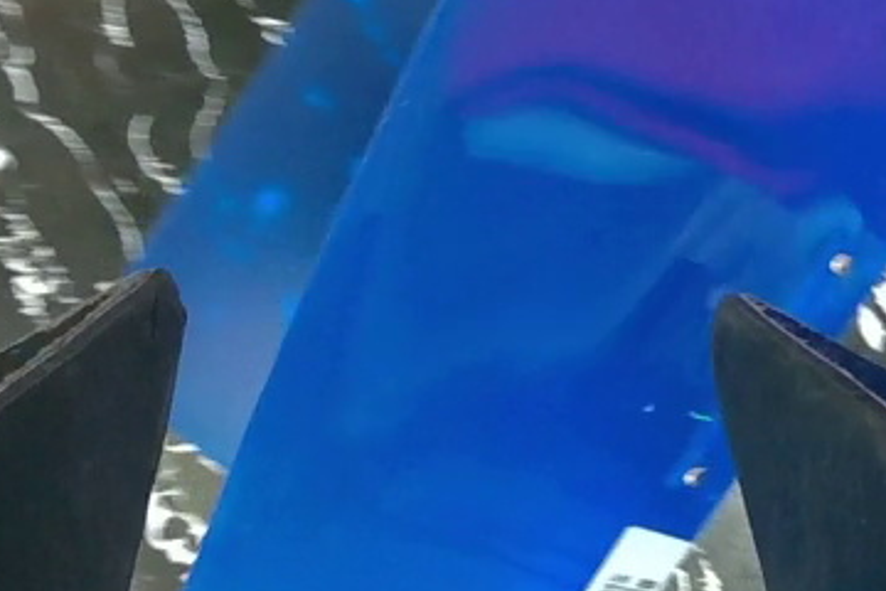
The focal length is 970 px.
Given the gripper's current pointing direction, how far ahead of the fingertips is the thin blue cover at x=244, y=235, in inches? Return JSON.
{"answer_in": 6.4}
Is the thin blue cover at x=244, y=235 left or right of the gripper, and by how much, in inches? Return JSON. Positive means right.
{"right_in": -3.2}
